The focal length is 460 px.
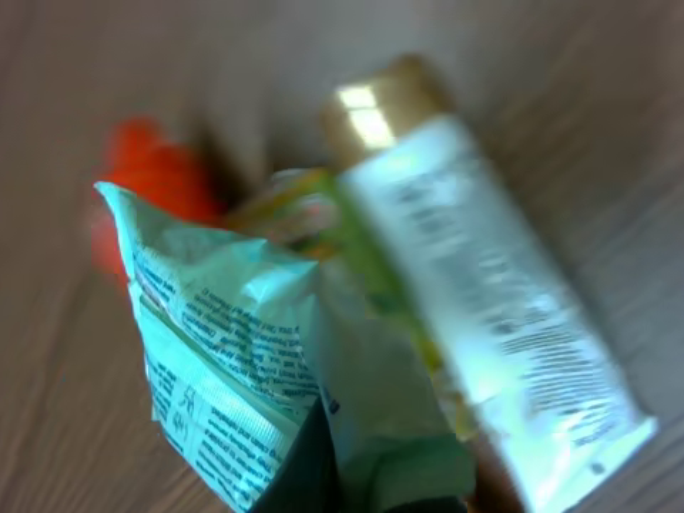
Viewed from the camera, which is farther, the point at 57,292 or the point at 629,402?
the point at 57,292

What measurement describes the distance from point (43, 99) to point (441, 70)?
209mm

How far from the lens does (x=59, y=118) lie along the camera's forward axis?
25.2 cm

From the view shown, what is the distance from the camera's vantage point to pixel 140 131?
0.630 ft

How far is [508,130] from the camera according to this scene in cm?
19.7

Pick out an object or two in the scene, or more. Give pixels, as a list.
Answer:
- teal packet (224, 355)

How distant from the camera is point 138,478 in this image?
0.32 metres

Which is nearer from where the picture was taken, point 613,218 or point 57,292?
point 613,218

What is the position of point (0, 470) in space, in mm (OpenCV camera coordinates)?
(-256, 162, 357)

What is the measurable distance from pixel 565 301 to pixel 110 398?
280mm

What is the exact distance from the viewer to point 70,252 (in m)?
0.28

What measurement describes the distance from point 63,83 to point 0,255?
120mm

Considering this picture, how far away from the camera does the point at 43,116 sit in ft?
0.83

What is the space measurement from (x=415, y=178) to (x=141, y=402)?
238 mm

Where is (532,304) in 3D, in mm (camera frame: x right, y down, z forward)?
(73, 18, 173)

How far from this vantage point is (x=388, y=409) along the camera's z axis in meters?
0.07

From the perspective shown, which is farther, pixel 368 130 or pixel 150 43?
pixel 150 43

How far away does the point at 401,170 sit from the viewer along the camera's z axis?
0.16 meters
